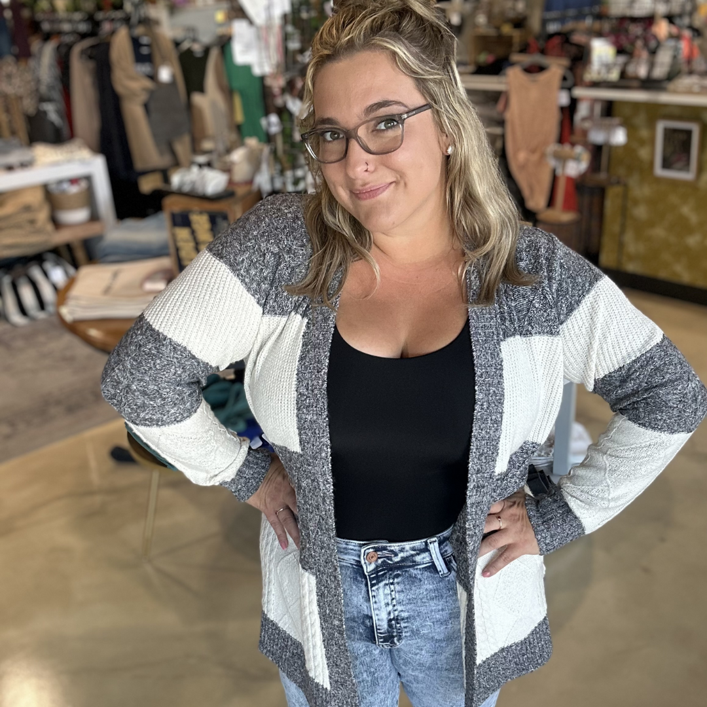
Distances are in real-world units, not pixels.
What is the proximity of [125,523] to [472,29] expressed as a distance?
15.1 ft

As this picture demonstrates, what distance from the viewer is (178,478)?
10.9ft

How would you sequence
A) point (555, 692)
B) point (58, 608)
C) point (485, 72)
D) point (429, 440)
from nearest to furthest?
point (429, 440) < point (555, 692) < point (58, 608) < point (485, 72)

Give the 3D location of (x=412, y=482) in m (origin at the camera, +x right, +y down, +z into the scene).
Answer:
(0.09, 0.21, 1.25)

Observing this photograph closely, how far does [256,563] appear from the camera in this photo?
279 centimetres

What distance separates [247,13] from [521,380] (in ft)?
6.72

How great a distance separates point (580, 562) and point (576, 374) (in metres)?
1.64

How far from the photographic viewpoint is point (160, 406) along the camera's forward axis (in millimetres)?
1259

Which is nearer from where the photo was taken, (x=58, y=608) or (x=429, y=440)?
(x=429, y=440)

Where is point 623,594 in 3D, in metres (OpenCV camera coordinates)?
(0.89, 0.79, 2.56)

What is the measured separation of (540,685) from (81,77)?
215 inches

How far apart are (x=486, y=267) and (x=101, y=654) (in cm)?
189

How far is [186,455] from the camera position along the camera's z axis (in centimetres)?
133

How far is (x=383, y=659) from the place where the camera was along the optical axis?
1367 millimetres

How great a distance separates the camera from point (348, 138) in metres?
1.14

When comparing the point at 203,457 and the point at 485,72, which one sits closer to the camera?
the point at 203,457

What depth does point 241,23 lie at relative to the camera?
2.86 metres

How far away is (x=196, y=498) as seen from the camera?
3.19 meters

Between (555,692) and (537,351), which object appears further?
(555,692)

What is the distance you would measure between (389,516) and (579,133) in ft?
13.9

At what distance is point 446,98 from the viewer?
45.8 inches

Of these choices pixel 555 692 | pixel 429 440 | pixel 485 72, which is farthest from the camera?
pixel 485 72

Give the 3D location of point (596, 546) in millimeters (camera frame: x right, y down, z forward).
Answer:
(871, 694, 2795)
